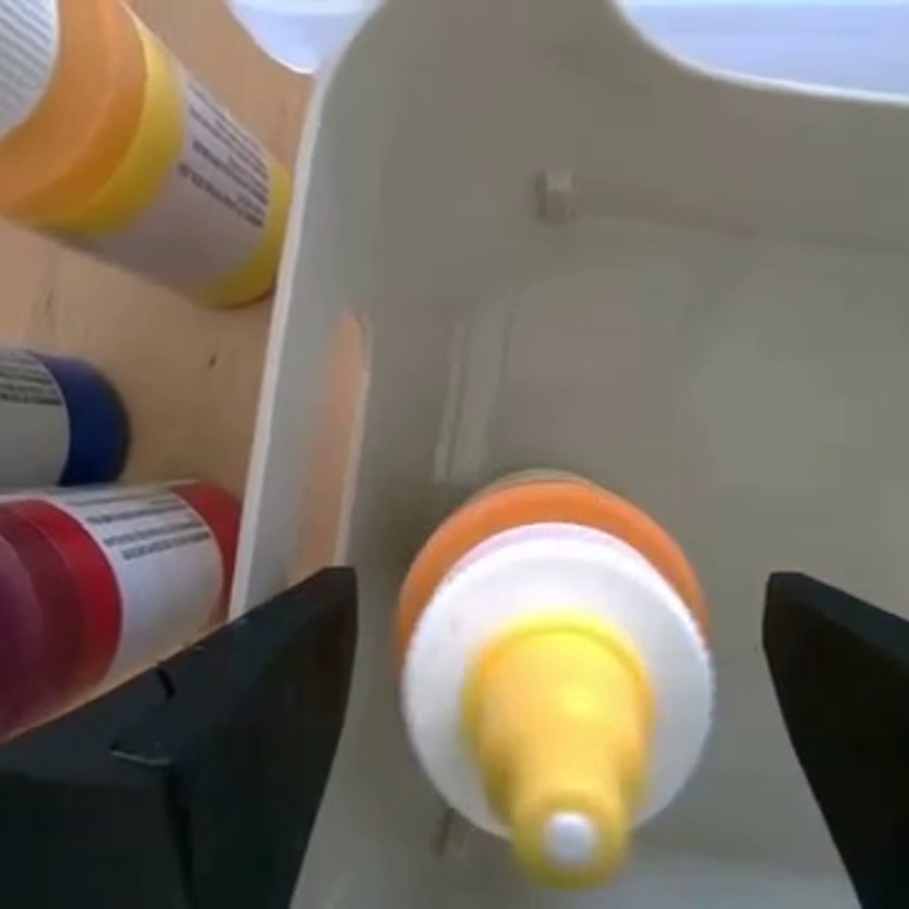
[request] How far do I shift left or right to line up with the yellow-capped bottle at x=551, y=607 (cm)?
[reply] 0.3 cm to the left
